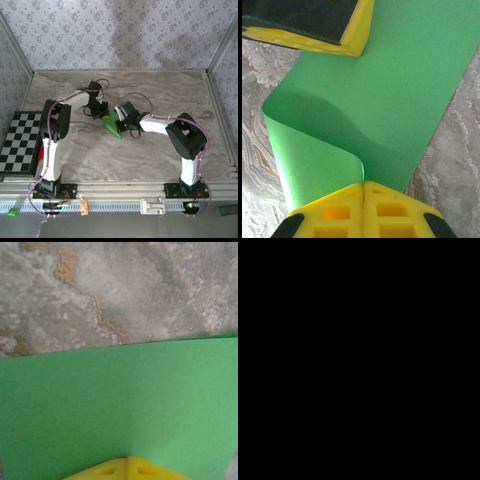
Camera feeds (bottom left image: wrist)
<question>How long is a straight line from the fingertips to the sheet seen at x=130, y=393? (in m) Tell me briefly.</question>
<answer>Straight-line range from the fingertips to the sheet seen at x=130, y=393: 0.033 meters.</answer>
